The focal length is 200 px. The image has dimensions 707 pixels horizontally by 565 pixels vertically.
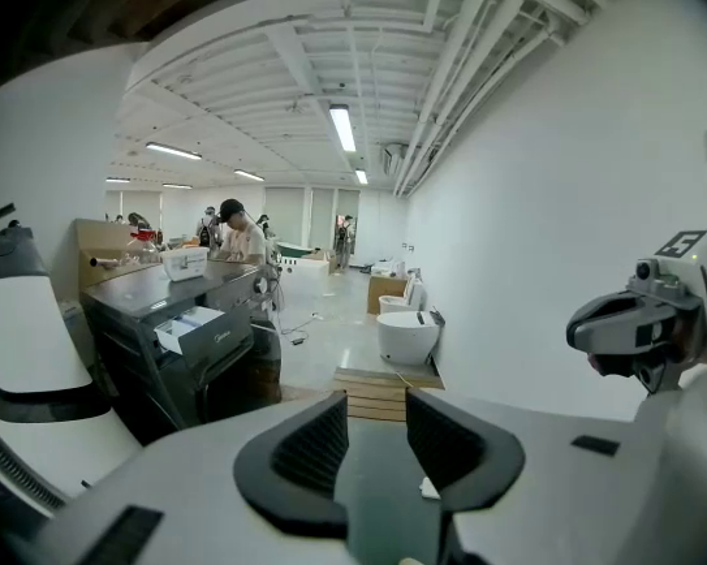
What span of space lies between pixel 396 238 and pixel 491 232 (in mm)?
3529

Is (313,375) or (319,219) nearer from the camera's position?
(313,375)

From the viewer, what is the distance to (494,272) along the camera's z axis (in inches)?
44.04

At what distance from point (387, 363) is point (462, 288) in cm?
108.0

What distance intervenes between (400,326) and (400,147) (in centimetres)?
284.8

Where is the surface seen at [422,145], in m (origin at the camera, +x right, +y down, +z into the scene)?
(0.846, -1.786, 2.161)

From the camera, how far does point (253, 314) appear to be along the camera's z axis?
2.409 feet

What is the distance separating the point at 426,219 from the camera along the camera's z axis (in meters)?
3.10

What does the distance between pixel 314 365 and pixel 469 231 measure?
1928mm

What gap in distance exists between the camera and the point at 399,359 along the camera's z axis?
1.95 metres

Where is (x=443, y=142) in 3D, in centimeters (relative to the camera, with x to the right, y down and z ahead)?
(106.2, -175.0, 200.0)

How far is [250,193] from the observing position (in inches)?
186.41

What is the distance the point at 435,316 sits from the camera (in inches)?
78.66

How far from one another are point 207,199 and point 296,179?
8.474ft

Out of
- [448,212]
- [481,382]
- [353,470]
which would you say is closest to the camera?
[353,470]

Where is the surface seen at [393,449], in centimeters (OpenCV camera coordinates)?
(19.3, 87.9, 81.9)

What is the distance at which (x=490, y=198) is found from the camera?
47.16 inches

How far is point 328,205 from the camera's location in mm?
4782

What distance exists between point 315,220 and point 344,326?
3189mm

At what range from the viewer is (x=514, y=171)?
2.930 ft

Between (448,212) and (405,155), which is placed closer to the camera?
(448,212)

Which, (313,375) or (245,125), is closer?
(313,375)

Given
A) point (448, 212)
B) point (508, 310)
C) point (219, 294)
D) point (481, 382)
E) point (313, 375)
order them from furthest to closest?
point (448, 212) > point (313, 375) > point (481, 382) > point (508, 310) > point (219, 294)
